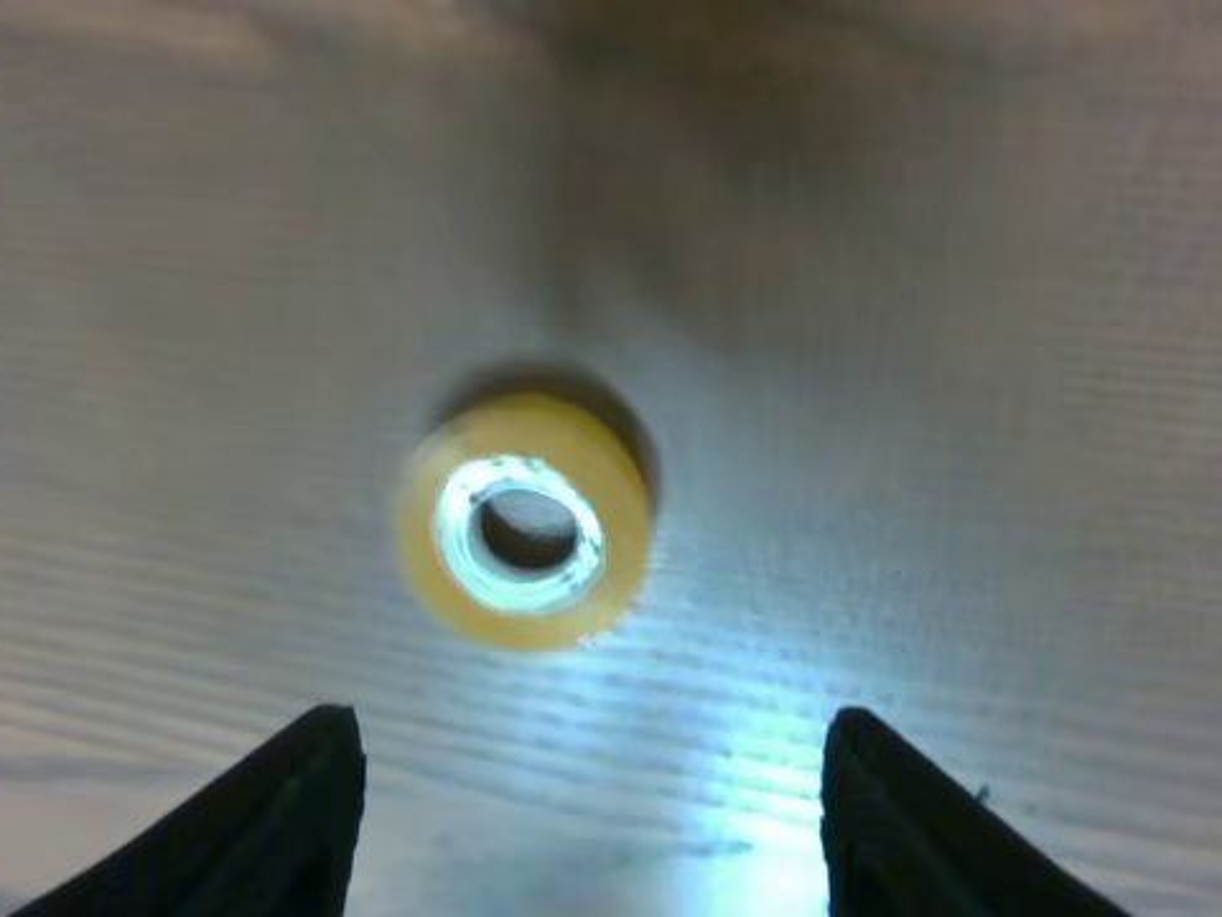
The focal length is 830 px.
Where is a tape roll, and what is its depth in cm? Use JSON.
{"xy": [528, 444], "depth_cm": 17.0}
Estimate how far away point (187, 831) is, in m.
0.064
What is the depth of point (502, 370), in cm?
18.5
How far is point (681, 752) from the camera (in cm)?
20.1
